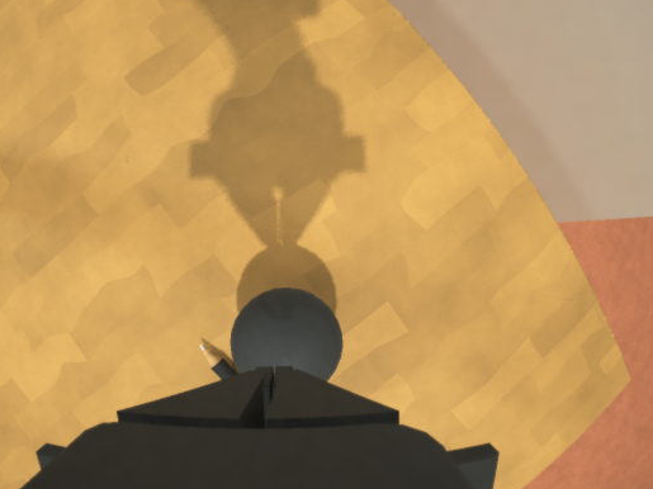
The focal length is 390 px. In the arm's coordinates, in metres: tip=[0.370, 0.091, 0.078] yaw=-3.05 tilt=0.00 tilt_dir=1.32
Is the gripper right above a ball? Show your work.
Ball: at (287, 333)
Spot straight below the gripper: (279, 358)
Offset right in the image ≈ 0.004 m
Offset up in the image ≈ 0.012 m
Image right, in the arm's axes = (cos(yaw), sin(yaw)) = (cos(-3.05), sin(-3.05)) = (-0.996, -0.091)
Image up, in the arm's axes = (-sin(yaw), cos(yaw)) = (0.091, -0.996)
Move = offset right · image right + offset up · image up = 0.004 · (-0.996, -0.091) + 0.012 · (0.091, -0.996) = (-0.003, -0.012) m
Target = tip + move = (0.370, 0.091) + (-0.003, -0.012) = (0.367, 0.079) m
Distance to move = √((-0.003)² + (-0.012)²) = 0.012 m
Lined up (within 0.02 m)? 0.012 < 0.02, so yes
